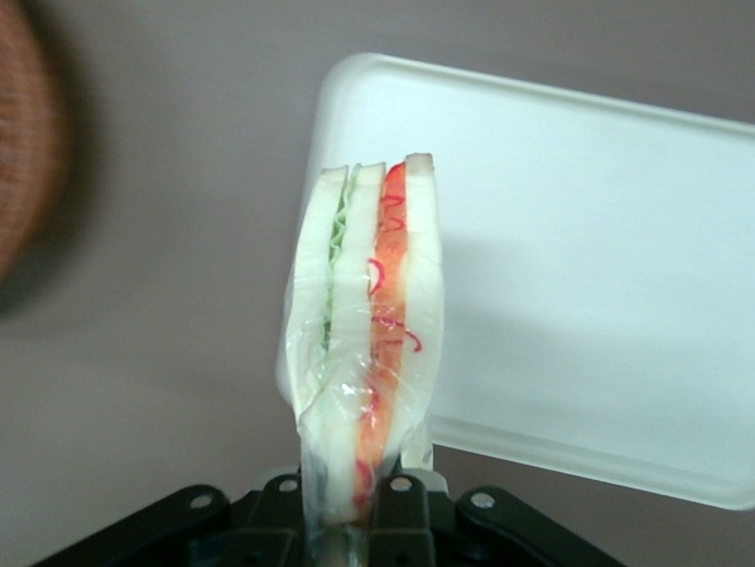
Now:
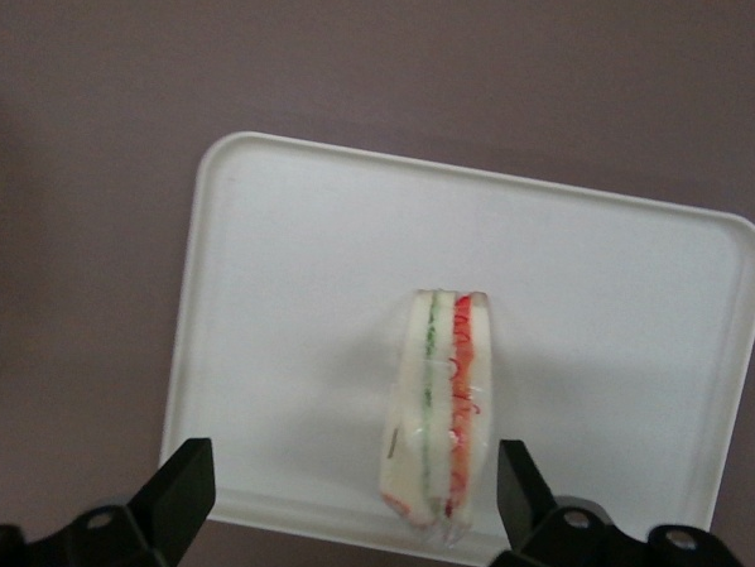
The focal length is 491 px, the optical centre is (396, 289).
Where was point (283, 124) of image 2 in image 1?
[405, 45]
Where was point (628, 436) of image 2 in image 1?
[719, 362]
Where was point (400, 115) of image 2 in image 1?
[522, 39]
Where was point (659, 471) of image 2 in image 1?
[746, 397]
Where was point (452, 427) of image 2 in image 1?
moved
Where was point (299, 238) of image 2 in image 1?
hidden
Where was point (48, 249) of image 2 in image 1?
[177, 163]
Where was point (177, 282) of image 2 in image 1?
[296, 198]
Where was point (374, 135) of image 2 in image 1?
[494, 59]
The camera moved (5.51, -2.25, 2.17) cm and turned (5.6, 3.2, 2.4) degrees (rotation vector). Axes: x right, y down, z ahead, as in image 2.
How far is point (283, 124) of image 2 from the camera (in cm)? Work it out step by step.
In image 1: (405, 45)
Lens distortion: small
With the camera's turn undone = (405, 45) rotated by (-5.6, -3.2, -2.4) degrees = (369, 102)
Parallax in x = 369 - 283 = 86 px
Pixels from centre = 369 - 396 = -27 px
Depth = (focal length · move right - pixels from centre · move ahead) / parallax = (491 · 5.51 - (-27) · 2.17) / 86 = (2705.41 - (-58.59)) / 86 = 2764 / 86 = 32.1 cm
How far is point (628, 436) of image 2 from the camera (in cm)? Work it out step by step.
In image 1: (719, 362)
Lens distortion: small
With the camera's turn undone = (719, 362) rotated by (-5.6, -3.2, -2.4) degrees = (690, 396)
Parallax in x = 690 - 628 = 62 px
Pixels from centre = 690 - 396 = 294 px
Depth = (focal length · move right - pixels from centre · move ahead) / parallax = (491 · 5.51 - 294 · 2.17) / 62 = (2705.41 - 637.98) / 62 = 2067.43 / 62 = 33.3 cm
